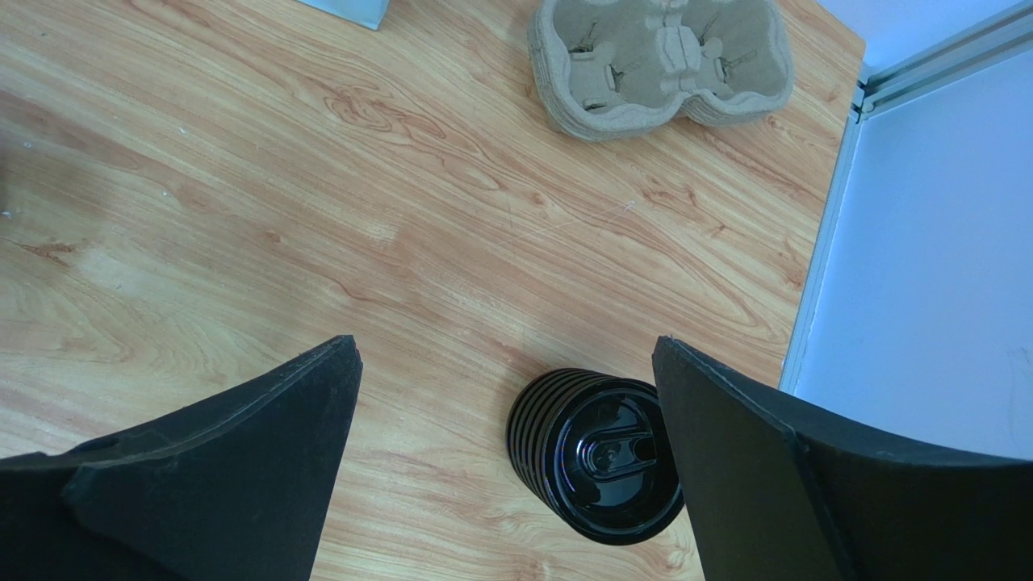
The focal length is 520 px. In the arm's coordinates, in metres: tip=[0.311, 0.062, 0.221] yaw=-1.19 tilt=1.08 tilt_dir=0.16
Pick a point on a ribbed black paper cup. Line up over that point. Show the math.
Ribbed black paper cup: pixel (586, 432)
Where the gripper would land: (397, 361)
Error right in the picture ≈ 0.094 m
Error up in the picture ≈ -0.042 m
Picture right, in the arm's axes = (cos(yaw), sin(yaw)) = (cos(-1.19), sin(-1.19)) = (0.372, -0.928)
Picture up, in the arm's axes = (-sin(yaw), cos(yaw)) = (0.928, 0.372)
Move = error right × picture right + error up × picture up = 0.094 × (0.372, -0.928) + (-0.042) × (0.928, 0.372) = (-0.004, -0.103) m
Target = tip + move = (0.311, 0.062) + (-0.004, -0.103) = (0.307, -0.041) m
Distance to move = √((-0.004)² + (-0.103)²) = 0.103 m
Lined up already (within 0.02 m)? 0.103 ≥ 0.02, so no
